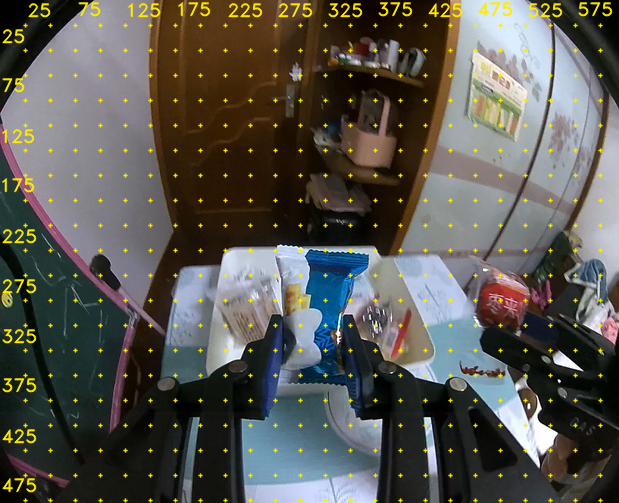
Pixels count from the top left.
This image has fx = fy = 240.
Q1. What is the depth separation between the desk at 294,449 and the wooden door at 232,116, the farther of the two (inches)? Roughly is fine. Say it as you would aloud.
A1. Thirty-three inches

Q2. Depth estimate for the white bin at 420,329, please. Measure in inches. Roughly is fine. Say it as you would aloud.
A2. Thirteen inches

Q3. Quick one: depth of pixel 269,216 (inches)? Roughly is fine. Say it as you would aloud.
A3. Sixty-two inches

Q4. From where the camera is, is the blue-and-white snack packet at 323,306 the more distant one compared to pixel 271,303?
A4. No

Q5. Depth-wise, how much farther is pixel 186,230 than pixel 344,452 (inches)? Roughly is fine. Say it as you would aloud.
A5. Fifty-one inches

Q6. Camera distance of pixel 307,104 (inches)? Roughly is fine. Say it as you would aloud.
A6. Forty-three inches

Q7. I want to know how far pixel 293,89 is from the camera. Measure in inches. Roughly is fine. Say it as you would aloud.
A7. Forty inches

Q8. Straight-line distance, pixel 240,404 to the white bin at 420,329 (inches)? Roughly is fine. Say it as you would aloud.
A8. Thirteen inches

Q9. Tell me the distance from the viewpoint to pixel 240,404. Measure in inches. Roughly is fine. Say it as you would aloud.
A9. Three inches

